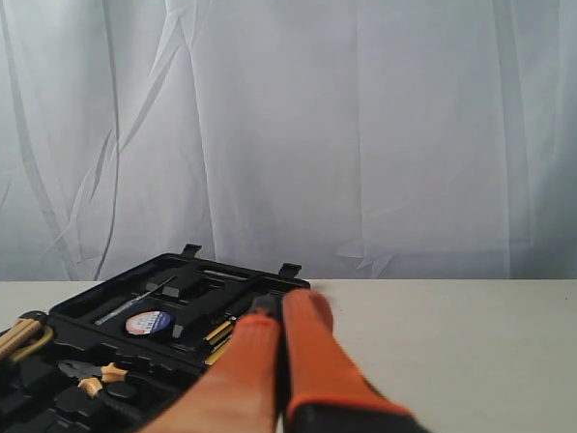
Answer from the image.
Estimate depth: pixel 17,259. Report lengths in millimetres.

Maybe 873 mm.

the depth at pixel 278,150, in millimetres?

Pixel 278,150 sits about 730 mm away.

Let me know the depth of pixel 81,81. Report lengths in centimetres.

Approximately 73.4 cm.

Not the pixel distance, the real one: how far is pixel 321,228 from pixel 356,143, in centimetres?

Around 14.7 cm, point to point.

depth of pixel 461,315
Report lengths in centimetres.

About 59.3 cm.

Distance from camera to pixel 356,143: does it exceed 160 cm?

No

